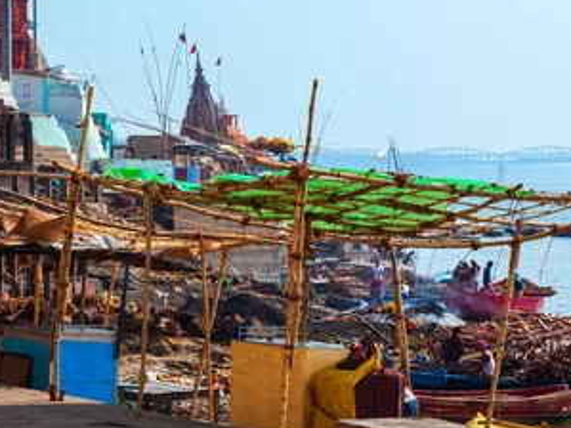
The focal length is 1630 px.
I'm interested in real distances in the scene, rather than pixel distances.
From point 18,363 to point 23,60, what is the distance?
5073 centimetres

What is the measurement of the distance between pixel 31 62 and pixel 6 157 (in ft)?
89.9

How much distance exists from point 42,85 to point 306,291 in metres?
45.3

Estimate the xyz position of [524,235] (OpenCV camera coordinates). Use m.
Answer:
(2.16, 0.20, 14.89)

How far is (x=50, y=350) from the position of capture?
15011 millimetres

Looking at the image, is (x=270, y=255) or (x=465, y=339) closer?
(x=465, y=339)

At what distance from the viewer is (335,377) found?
12.7m

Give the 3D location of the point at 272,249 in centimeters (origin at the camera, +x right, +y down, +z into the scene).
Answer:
(-40, 105, 4845)

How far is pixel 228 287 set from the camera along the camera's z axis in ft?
128

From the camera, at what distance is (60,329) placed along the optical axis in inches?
575

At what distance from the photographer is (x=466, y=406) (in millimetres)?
24677

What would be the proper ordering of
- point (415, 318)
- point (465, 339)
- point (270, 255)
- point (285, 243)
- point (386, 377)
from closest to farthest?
point (386, 377), point (285, 243), point (465, 339), point (415, 318), point (270, 255)

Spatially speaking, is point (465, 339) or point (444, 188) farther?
point (465, 339)

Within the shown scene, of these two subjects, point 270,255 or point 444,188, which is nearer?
point 444,188

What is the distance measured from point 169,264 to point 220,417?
537 centimetres

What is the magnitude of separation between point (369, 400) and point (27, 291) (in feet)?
61.2

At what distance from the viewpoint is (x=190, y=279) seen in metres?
40.4

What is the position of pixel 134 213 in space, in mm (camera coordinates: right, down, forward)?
(-4397, -26, 47457)

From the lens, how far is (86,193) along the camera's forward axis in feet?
155

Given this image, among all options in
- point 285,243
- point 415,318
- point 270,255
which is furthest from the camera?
point 270,255

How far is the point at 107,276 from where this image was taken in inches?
1434

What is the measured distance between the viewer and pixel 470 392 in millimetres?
26123

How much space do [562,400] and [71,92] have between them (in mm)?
38576
